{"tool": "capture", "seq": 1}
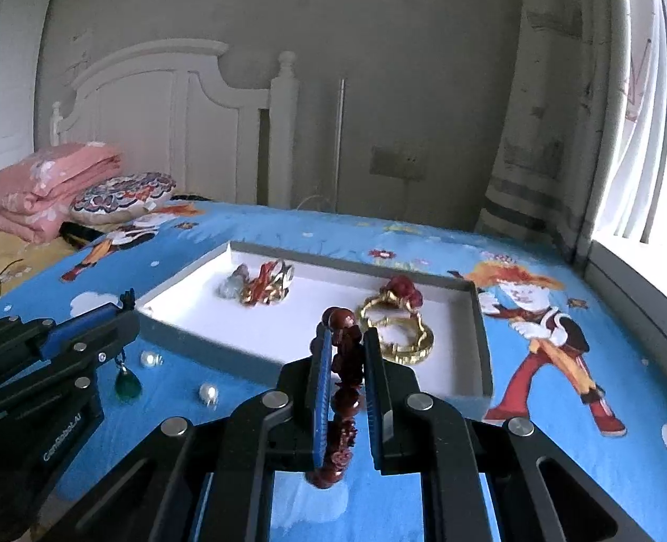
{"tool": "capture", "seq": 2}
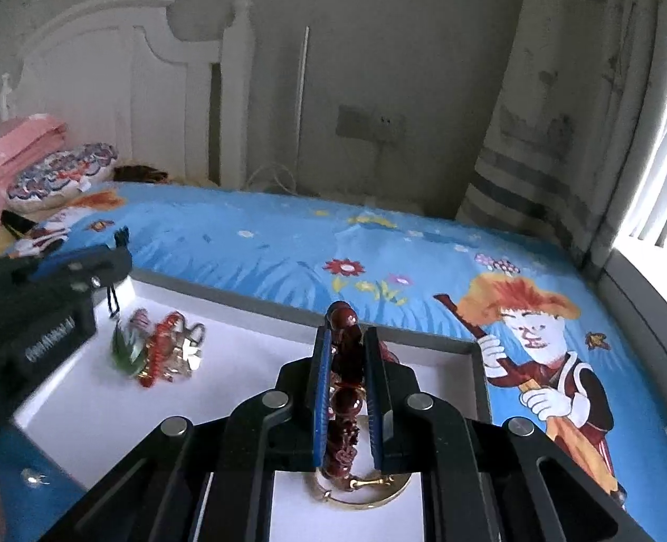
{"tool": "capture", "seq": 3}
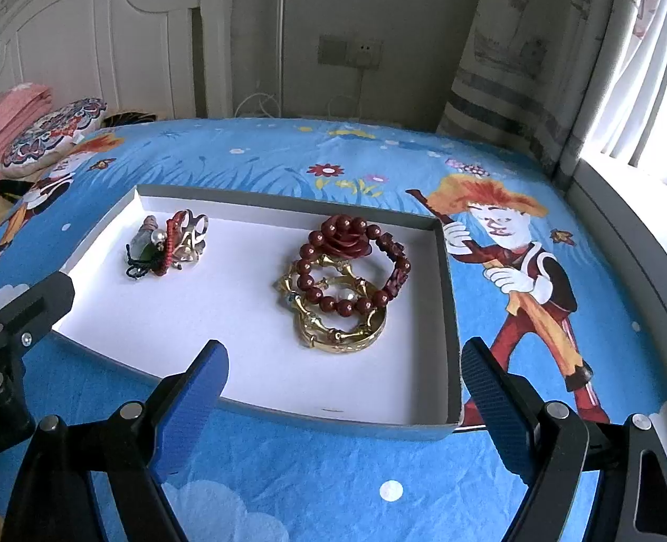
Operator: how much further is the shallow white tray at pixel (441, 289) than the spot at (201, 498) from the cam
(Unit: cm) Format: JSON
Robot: {"result_cm": 8.9}
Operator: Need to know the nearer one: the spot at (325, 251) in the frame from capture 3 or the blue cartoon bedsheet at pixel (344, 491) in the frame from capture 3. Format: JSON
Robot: {"result": "blue cartoon bedsheet at pixel (344, 491) in the frame from capture 3"}
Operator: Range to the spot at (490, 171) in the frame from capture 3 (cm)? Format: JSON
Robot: {"result_cm": 41.1}
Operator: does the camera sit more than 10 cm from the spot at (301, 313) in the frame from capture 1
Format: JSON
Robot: {"result": true}
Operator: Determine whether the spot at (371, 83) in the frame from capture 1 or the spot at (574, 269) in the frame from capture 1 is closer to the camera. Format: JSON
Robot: {"result": "spot at (574, 269) in the frame from capture 1"}
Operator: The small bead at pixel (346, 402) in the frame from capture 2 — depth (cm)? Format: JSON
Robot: {"result_cm": 11.5}
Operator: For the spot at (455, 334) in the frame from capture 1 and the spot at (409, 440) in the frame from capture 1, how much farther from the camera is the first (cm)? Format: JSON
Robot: {"result_cm": 22.1}
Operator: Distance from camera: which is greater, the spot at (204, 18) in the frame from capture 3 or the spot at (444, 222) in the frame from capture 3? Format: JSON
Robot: {"result": "spot at (204, 18) in the frame from capture 3"}
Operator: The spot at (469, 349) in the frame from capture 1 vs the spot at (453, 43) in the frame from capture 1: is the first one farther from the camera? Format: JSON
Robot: {"result": false}
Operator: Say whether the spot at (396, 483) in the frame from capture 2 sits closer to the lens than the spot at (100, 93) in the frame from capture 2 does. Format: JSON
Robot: {"result": true}
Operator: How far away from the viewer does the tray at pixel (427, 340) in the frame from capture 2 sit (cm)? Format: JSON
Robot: {"result_cm": 21.8}
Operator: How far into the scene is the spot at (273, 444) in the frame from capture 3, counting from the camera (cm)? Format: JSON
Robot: {"result_cm": 16.2}
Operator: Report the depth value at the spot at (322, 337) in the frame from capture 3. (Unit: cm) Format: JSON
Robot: {"result_cm": 20.4}
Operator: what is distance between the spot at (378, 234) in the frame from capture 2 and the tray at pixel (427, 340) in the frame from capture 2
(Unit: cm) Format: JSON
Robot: {"result_cm": 21.1}
